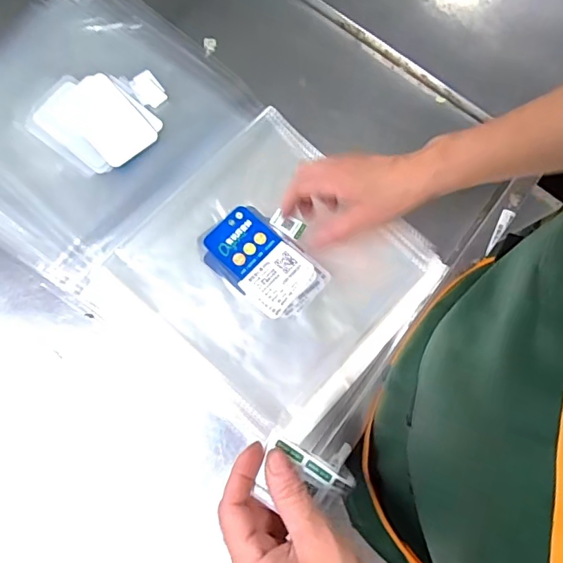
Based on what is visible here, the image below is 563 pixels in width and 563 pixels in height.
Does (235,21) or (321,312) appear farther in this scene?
(235,21)

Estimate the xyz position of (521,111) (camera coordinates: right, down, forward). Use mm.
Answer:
(177, -126, 349)

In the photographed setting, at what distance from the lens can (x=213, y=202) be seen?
1.671ft

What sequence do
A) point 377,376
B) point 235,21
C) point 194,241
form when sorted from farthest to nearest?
1. point 235,21
2. point 194,241
3. point 377,376

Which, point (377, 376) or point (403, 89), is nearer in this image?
point (377, 376)

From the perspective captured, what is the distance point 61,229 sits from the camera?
1.614ft

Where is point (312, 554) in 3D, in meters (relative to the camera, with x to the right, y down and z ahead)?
(0.016, 0.144, 0.250)

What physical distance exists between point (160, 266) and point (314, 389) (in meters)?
0.198

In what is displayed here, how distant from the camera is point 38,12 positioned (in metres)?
0.557

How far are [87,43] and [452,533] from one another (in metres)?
0.588

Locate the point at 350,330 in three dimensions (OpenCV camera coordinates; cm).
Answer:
(7.1, 5.0, 48.3)

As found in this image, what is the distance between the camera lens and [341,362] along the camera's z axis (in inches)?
18.77

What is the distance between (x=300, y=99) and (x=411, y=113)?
133mm

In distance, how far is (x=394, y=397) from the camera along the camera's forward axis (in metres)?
0.391

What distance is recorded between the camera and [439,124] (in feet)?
1.819

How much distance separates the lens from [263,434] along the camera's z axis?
1.473 feet

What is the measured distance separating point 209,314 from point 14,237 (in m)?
0.220

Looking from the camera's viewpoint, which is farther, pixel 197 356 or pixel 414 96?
pixel 414 96

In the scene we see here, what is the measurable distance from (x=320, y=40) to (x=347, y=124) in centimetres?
11.8

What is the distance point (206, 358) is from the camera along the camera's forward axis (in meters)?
0.470

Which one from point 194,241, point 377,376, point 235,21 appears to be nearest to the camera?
point 377,376

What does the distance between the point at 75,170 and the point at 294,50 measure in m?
0.293

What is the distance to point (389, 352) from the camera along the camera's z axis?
466 millimetres
